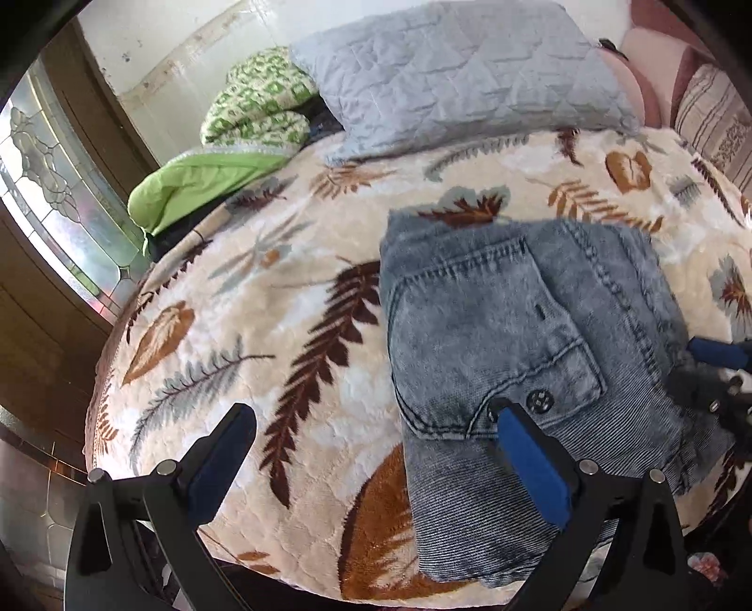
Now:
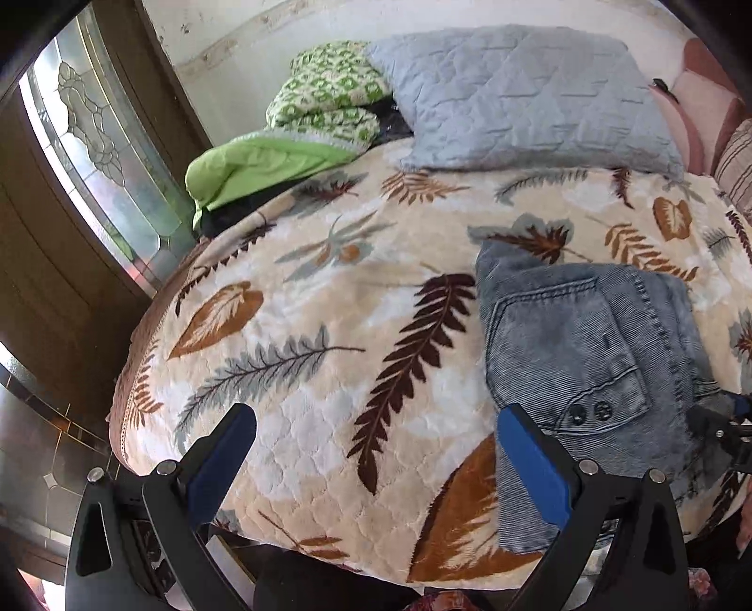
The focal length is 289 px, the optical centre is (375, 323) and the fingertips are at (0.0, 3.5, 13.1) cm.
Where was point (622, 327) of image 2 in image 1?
[560, 292]
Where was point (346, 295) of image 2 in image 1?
[257, 302]
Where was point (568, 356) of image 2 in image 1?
[489, 338]
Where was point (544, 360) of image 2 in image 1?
[451, 346]
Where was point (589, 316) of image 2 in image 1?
[516, 285]
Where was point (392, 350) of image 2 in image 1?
[300, 354]
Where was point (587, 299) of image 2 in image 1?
[514, 265]
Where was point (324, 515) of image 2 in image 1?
[249, 530]
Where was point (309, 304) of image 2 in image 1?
[227, 316]
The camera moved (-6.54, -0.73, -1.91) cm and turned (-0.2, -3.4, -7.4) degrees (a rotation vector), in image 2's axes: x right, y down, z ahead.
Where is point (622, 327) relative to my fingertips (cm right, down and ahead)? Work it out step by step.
Match in image 1: (560, 292)
Lens distortion: too large to triangulate
Estimated depth ≈ 15.9 cm
Right of the camera ≈ 18.8 cm
Down from the camera ≈ 0.3 cm
Offset = (right, down, depth) - fingertips = (18.8, 0.3, 15.9) - (0.0, 3.5, 13.1) = (18.8, -3.2, 2.8) cm
If I closed now, would that point be between the fingertips? no
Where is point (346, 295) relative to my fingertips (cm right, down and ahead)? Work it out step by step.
Match in image 1: (257, 302)
Lens distortion: too large to triangulate
Estimated depth ≈ 29.7 cm
Right of the camera = (x - centre x) × depth / focal length = (346 - 375) × 29.7 / 289 = -3.0 cm
Down from the camera = (y - centre y) × depth / focal length = (295 - 323) × 29.7 / 289 = -2.9 cm
Offset = (right, down, depth) - fingertips = (-3.0, -2.9, 29.7) - (0.0, 3.5, 13.1) = (-3.0, -6.4, 16.6) cm
If I closed now, would that point be between the fingertips? no
